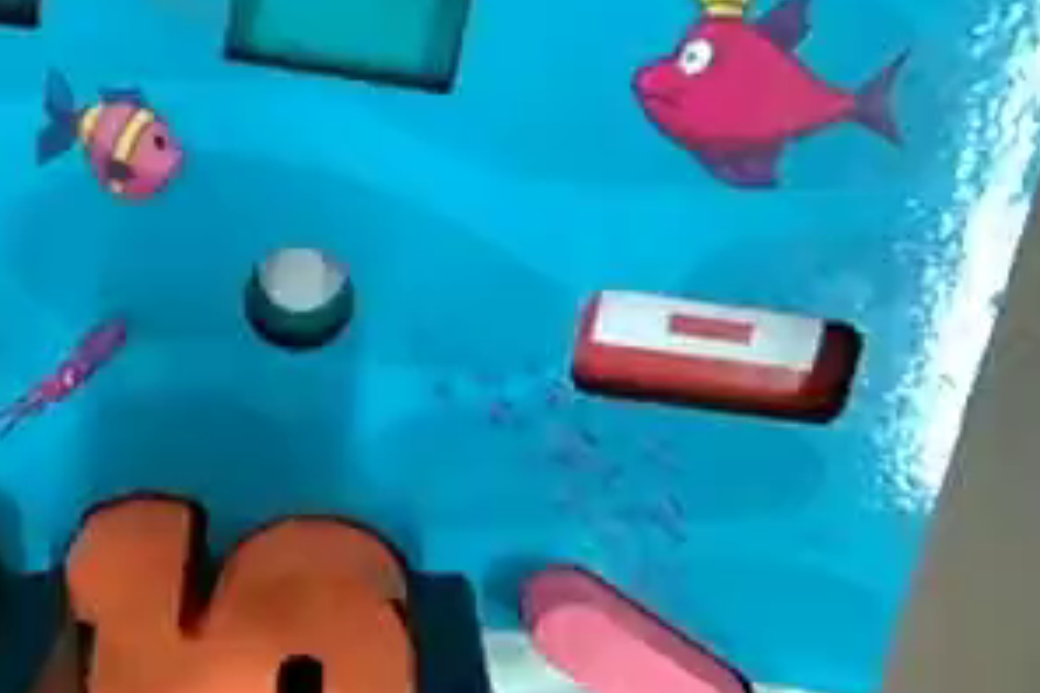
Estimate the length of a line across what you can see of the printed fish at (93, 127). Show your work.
True span ≈ 1.6 cm
Opposite edges: (46, 105), (175, 167)
Span in the image = √((175 − 46)² + (167 − 105)²) = 143 px
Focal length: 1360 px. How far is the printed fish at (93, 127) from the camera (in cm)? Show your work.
Distance from the camera = focal length × true span ÷ span in the image = 1360 × 1.6 ÷ 143 = 15.2 cm
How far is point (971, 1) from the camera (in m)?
0.152
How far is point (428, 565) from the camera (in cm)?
16.7
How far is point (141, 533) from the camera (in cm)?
15.8
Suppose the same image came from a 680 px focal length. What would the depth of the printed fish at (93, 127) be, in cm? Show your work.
Distance from the camera = focal length × true span ÷ span in the image = 680 × 1.6 ÷ 143 = 7.6 cm
